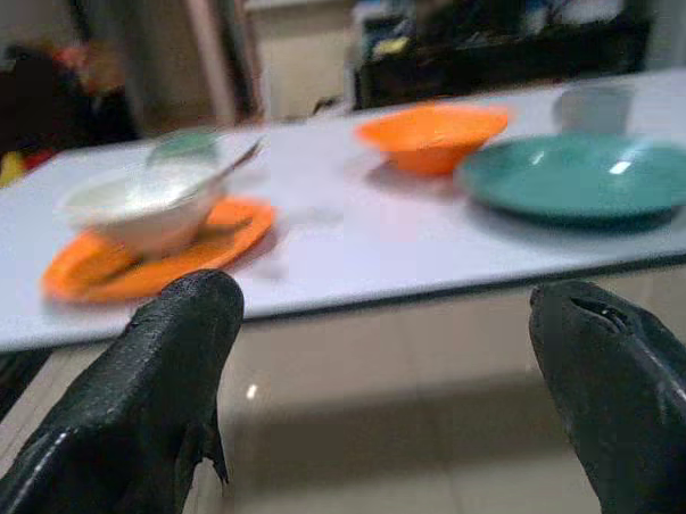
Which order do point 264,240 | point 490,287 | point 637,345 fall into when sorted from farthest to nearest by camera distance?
point 264,240 > point 490,287 > point 637,345

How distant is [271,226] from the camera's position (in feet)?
1.578

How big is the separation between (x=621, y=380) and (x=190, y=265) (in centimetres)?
38.1

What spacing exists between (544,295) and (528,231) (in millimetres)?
329

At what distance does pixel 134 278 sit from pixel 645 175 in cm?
49.6

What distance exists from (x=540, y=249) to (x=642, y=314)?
1.049 feet

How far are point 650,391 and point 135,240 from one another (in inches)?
15.73

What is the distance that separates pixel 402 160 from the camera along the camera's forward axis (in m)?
0.538

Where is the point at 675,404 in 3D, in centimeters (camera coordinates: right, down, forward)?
(4.4, 1.9, 5.9)

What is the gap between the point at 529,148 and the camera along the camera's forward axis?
0.540 m

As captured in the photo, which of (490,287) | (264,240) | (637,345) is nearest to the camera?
(637,345)

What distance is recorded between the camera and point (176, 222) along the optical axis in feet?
1.323

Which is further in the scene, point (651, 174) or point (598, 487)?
point (651, 174)

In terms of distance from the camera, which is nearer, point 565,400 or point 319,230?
point 565,400

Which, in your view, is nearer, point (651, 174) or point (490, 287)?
point (490, 287)

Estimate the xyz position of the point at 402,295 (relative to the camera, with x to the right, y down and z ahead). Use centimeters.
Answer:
(4.4, 2.9, 34.2)

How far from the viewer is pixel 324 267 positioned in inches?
15.38

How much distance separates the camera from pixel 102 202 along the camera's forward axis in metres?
0.464

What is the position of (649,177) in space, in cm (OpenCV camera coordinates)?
(30.2, -7.8, 44.9)

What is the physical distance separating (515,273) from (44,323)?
1.207ft

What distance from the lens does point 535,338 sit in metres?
0.097

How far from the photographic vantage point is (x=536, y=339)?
0.096 meters

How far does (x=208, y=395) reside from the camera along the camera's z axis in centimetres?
7.8
